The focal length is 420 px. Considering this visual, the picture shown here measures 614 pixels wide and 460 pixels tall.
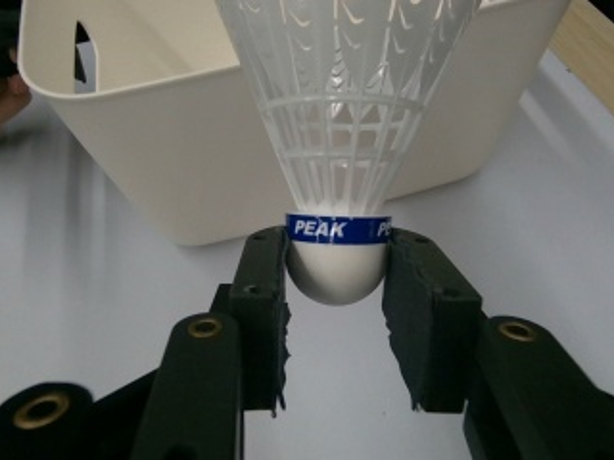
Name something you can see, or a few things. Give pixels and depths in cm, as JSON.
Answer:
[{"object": "white plastic shuttlecock", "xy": [340, 144], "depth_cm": 8.6}]

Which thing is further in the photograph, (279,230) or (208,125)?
(208,125)

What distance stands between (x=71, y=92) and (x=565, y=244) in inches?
12.33

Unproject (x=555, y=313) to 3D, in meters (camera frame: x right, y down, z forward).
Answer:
(0.154, 0.052, 0.262)

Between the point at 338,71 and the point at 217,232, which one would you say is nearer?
the point at 338,71

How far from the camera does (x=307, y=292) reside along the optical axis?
10.5cm

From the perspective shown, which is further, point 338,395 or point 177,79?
point 338,395

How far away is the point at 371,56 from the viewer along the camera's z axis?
76 mm

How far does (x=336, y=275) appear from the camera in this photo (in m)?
0.096

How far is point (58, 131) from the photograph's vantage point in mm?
359

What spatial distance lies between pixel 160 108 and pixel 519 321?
0.153 meters

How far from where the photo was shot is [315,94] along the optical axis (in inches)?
3.20

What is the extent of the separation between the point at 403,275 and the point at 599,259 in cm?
25.5

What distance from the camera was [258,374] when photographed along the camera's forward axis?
7.5cm

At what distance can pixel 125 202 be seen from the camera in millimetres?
319

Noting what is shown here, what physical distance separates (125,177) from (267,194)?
0.078 meters

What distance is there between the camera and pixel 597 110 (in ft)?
1.118

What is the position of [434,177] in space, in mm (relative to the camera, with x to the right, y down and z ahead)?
(85, -35, 282)
